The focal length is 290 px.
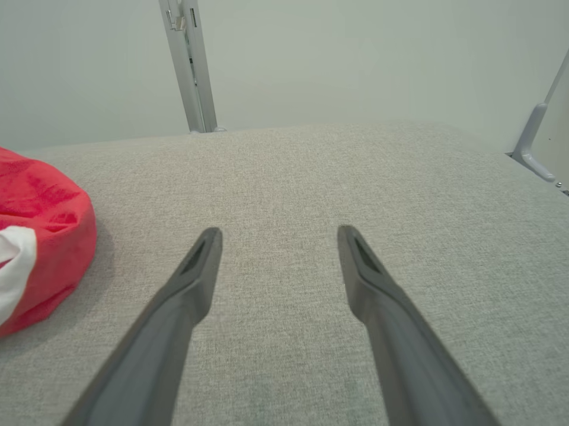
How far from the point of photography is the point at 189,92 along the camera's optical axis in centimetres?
67.5

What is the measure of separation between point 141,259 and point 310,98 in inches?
25.73

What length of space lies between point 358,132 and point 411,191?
0.15 meters

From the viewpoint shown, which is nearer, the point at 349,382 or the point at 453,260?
the point at 349,382

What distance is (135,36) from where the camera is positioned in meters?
0.59

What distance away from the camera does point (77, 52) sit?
578 millimetres

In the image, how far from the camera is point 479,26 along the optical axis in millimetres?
726

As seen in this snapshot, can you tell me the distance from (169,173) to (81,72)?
0.51 metres

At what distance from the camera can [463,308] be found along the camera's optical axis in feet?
0.62

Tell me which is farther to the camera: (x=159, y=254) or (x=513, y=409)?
(x=159, y=254)

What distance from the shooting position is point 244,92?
71.1 cm

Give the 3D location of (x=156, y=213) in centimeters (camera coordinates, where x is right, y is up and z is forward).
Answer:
(-11.3, -0.1, 25.2)

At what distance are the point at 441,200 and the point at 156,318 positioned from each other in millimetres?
276

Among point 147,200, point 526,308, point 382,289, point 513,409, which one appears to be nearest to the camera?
point 382,289

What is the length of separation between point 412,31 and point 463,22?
136 mm

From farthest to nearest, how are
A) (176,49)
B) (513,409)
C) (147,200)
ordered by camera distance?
(176,49) → (147,200) → (513,409)

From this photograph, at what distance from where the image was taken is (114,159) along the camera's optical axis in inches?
13.27

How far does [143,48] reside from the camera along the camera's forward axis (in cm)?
60.3

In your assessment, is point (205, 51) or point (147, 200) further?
point (205, 51)

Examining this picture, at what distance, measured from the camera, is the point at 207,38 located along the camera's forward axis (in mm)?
626

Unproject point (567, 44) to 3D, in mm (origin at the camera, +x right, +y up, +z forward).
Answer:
(781, 465, 796)

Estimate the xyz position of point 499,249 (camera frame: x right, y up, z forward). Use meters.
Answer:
(0.166, -0.028, 0.231)

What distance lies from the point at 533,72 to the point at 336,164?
2.976 ft
